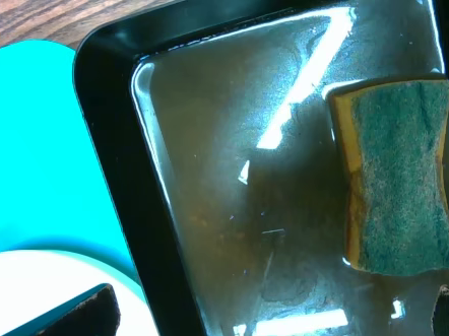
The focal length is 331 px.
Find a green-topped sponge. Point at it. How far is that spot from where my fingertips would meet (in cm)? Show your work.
Where the fingertips would meet: pixel (273, 302), depth: about 9.5 cm
Green-topped sponge: pixel (398, 178), depth: about 15.9 cm
Forward = object depth - fingertip depth = 15.9 - 9.5 = 6.4 cm
Right of the fingertips: about 6.0 cm
Down from the fingertips: about -3.6 cm
Straight-line distance = sqrt(forward^2 + right^2 + down^2) = sqrt(6.4^2 + 6.0^2 + (-3.6)^2) = 9.5 cm
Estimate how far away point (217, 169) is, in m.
0.197
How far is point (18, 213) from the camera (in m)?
0.221
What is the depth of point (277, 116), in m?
0.187
